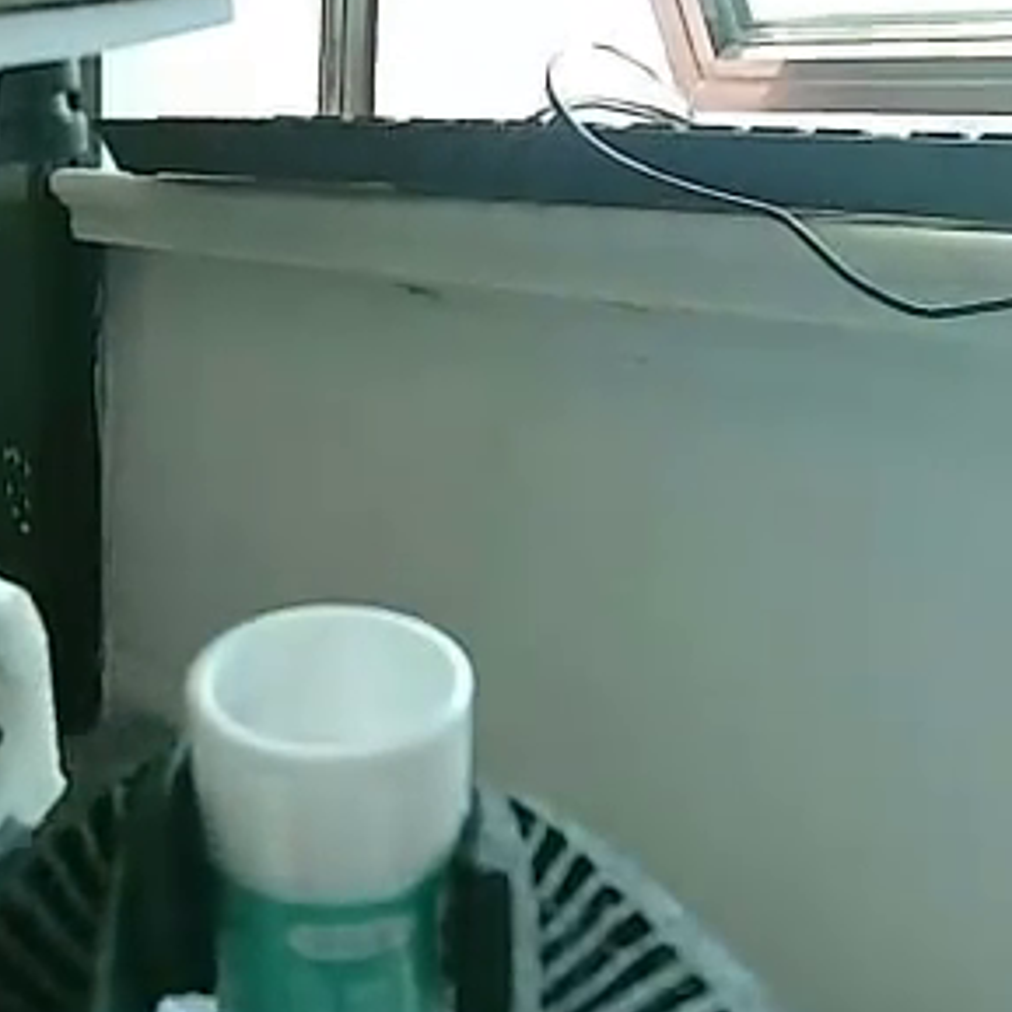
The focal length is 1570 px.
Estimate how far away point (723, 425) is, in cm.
51.5
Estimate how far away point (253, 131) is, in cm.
59.0
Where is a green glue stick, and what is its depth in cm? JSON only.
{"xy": [323, 705], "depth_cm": 11.8}
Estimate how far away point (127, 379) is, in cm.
74.7
